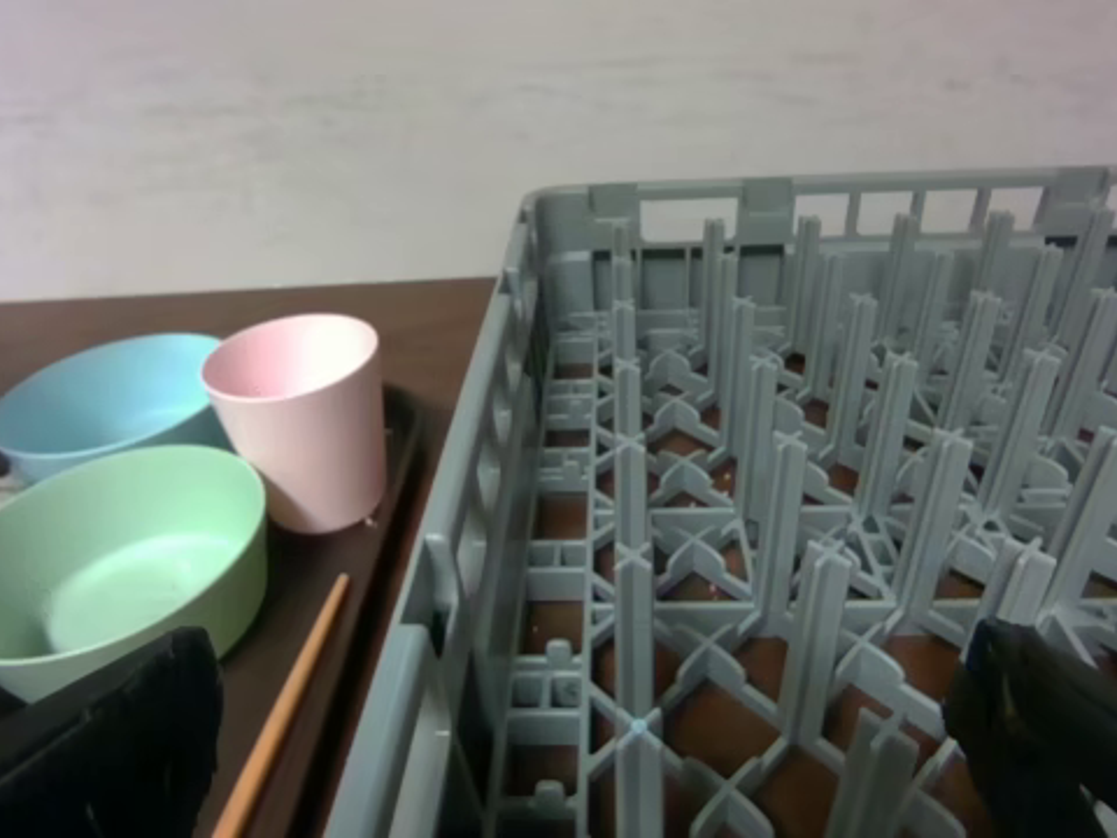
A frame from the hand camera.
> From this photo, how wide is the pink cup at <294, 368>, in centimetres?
6.5 cm
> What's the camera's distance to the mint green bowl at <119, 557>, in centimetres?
33.6 cm
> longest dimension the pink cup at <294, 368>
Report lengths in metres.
0.100 m
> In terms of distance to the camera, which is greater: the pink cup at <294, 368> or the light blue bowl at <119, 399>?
the light blue bowl
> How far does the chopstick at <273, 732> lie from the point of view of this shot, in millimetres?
261 mm
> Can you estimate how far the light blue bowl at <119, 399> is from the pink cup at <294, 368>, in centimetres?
14.2 cm
